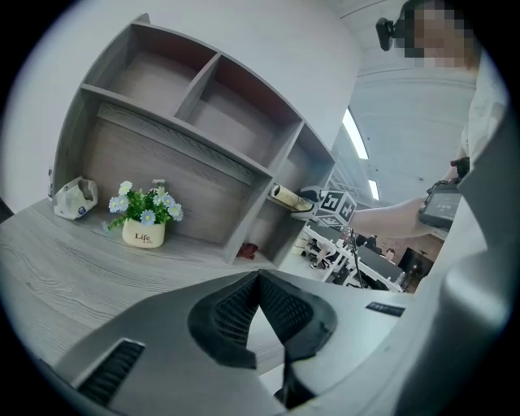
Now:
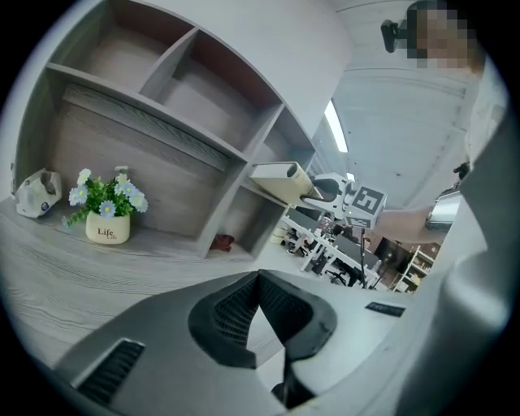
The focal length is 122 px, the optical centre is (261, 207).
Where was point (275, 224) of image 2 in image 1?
[296, 235]
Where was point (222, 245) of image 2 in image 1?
[246, 253]
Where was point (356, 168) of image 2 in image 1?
[377, 175]
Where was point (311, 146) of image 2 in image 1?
[331, 158]
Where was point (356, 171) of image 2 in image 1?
[378, 177]
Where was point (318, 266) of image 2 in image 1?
[340, 279]
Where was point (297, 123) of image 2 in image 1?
[317, 138]
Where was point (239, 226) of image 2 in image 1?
[263, 236]
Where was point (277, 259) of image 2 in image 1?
[297, 270]
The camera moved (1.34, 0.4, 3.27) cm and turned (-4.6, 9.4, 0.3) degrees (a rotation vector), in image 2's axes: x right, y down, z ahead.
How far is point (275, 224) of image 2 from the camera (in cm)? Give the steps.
Same point in image 1: (296, 235)
Lens distortion: small
Corrected for the turn = (296, 235) rotated by (4.6, -9.4, -0.3) degrees = (275, 224)
Disparity in x = 275 − 275 = 0 px, too small to triangulate
Estimated depth ≈ 52.7 cm
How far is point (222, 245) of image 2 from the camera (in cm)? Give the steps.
Same point in image 1: (246, 253)
Lens distortion: small
Corrected for the turn = (246, 253) rotated by (4.6, -9.4, -0.3) degrees = (226, 244)
Disparity in x = 226 − 222 = 4 px, too small to triangulate
Estimated depth ≈ 46.8 cm
